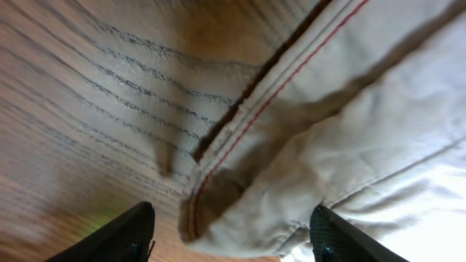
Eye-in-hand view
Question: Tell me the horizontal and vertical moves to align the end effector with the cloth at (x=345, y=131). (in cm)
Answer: 3.6 centimetres right, then 3.9 centimetres up.

